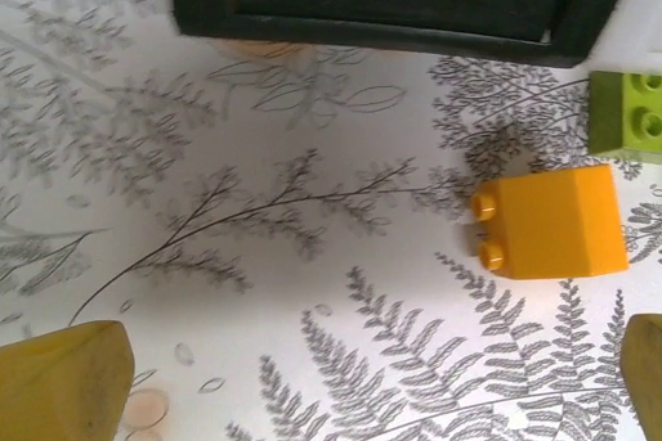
To centre the orange brick at (551, 220) by extending the frame, which side should I extend, right or left? right
If someone slid the orange brick at (551, 220) farther out on the gripper's same side, would it move right or left as seen by the camera? right
